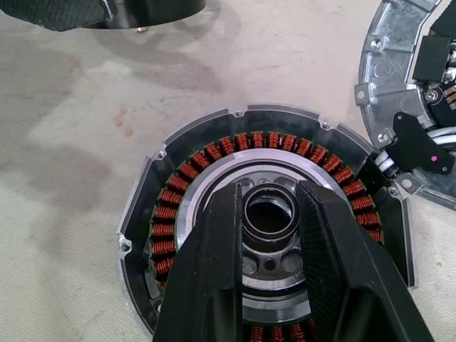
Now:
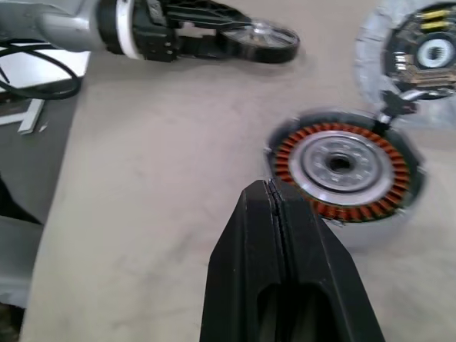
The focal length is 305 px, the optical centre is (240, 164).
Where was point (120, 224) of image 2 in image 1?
out of view
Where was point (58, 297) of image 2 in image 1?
out of view
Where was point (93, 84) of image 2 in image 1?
out of view
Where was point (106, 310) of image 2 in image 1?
out of view
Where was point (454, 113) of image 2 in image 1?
out of view
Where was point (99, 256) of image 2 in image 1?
out of view
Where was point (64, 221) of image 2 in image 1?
out of view
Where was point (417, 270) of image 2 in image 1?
out of view
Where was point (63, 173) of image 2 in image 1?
out of view
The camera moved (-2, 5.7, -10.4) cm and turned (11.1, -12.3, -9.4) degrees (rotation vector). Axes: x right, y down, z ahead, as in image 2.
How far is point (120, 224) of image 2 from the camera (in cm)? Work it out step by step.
Same point in image 1: out of view, so can't triangulate
Depth by eye: about 19.0 cm
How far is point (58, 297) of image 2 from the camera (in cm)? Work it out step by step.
Same point in image 1: out of view, so can't triangulate
Depth by eye: about 16.3 cm
